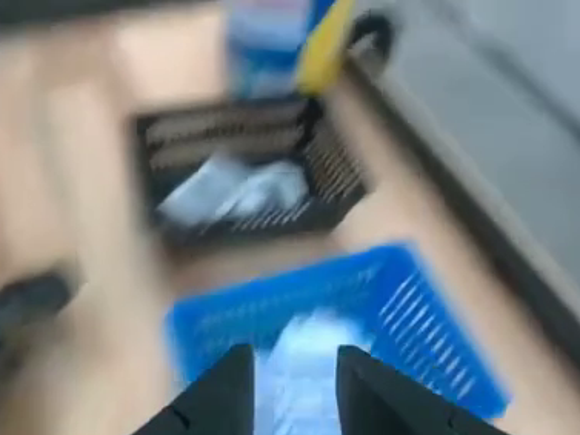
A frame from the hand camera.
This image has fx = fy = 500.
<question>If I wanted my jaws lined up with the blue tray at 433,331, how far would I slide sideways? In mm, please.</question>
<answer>98 to the right</answer>
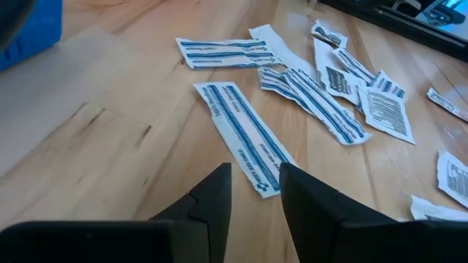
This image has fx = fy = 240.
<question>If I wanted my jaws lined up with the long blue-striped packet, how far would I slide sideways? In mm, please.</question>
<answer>6 to the left</answer>
